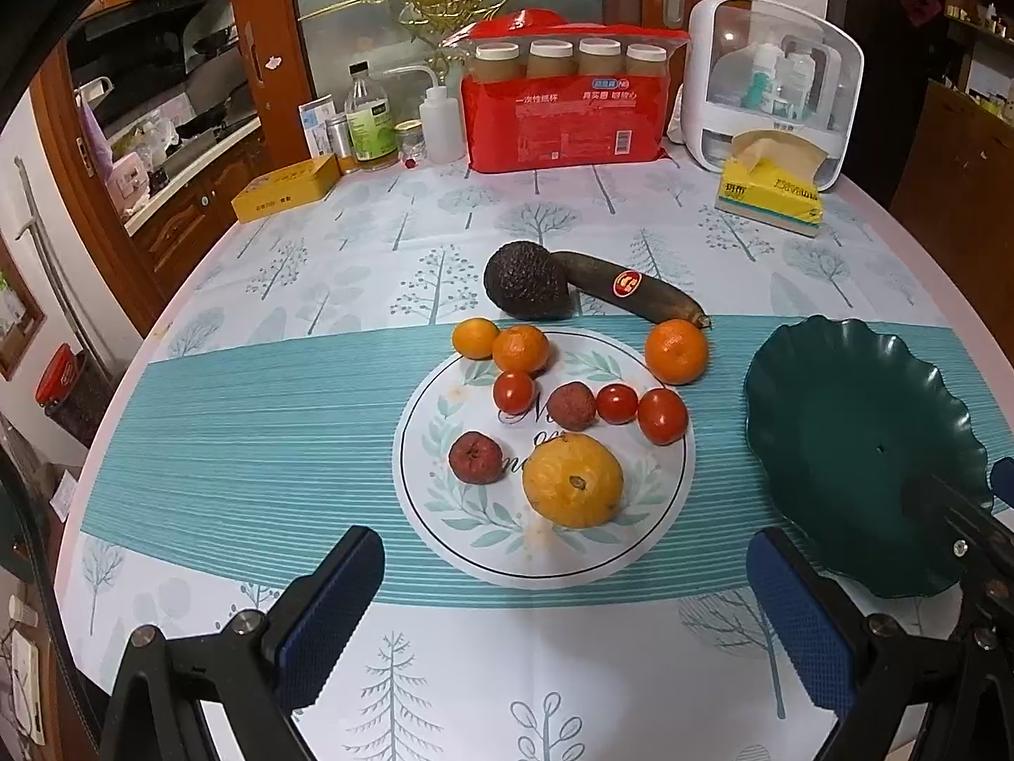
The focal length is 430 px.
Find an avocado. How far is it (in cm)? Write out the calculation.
Pixel: (525, 281)
Endpoints: (483, 280), (566, 280)
Apparent span = 566 - 483 = 83 px
Actual span: about 6.5 cm
Distance from the camera = focal length * actual span / apparent span = 430 * 6.5 / 83 = 33.7 cm
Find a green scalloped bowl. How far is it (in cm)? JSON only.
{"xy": [846, 415], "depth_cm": 28.2}
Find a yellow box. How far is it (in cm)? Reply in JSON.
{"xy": [302, 183], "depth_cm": 52.4}
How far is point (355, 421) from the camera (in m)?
0.296
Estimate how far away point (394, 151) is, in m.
0.593
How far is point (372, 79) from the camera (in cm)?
48.6
